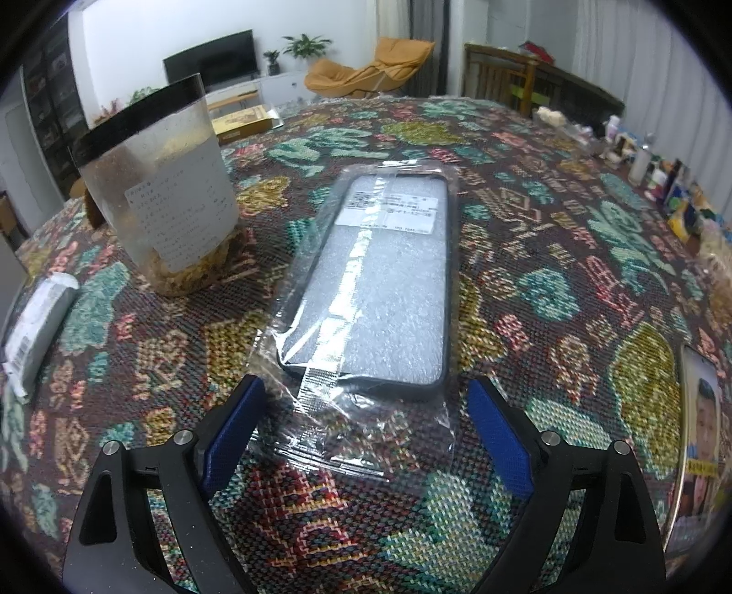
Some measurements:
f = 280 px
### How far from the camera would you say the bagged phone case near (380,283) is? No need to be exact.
around 13 centimetres

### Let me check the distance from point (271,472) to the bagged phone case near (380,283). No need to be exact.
around 9 centimetres

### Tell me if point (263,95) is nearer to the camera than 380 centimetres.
yes

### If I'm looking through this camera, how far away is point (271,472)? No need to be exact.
around 9 centimetres

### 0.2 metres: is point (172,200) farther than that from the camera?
no

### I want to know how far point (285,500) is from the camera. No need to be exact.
around 9 centimetres

